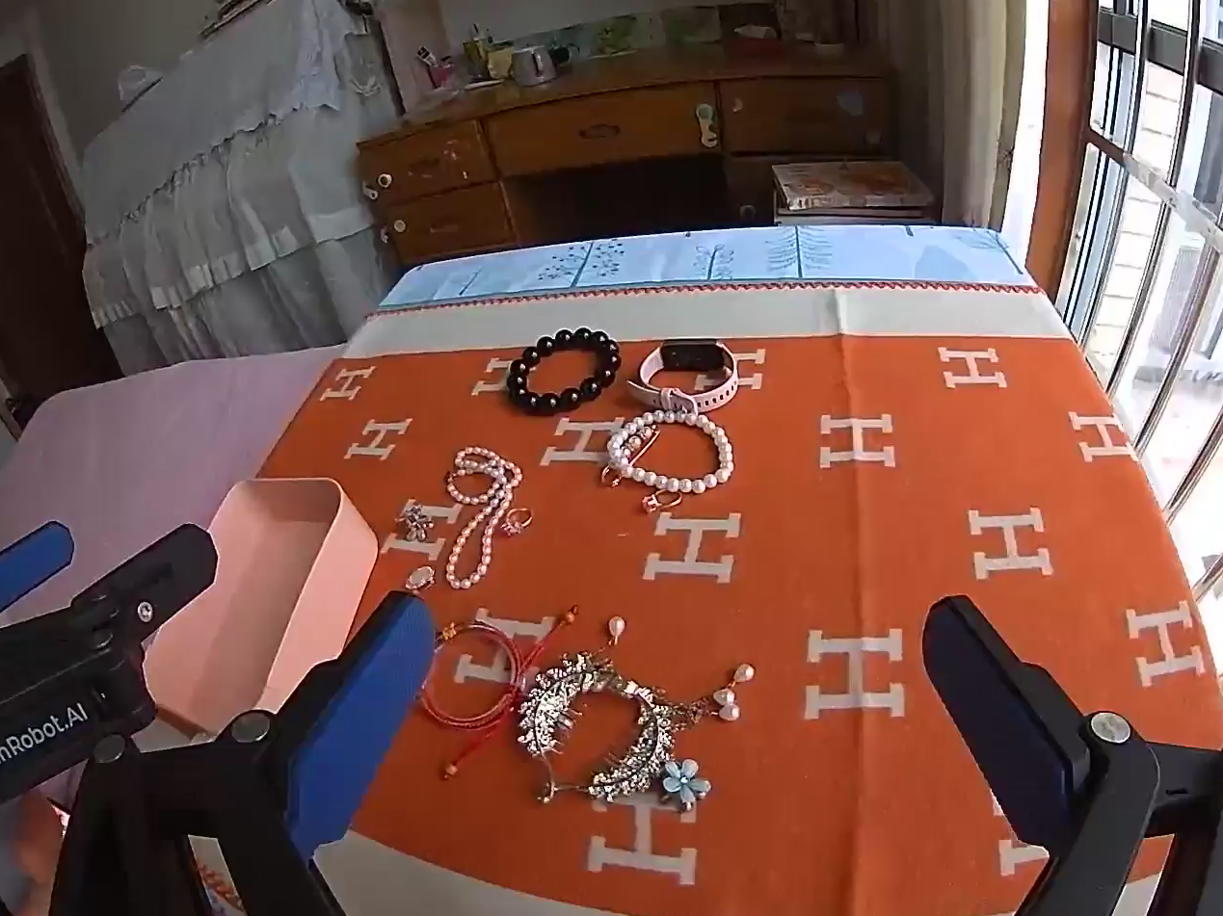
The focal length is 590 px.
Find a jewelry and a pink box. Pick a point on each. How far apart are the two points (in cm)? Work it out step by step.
Jewelry: pixel (543, 405), depth ≈ 40.5 cm
Pink box: pixel (296, 548), depth ≈ 34.7 cm
Gap across the image ≈ 20.1 cm
Depth gap = 40.5 - 34.7 = 5.8 cm
Distance = √(gap across the image² + depth gap²) = √(20.1² + 5.8²) = 20.9 cm
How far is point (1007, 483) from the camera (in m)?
0.309
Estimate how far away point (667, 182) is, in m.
1.262
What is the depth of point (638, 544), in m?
0.320
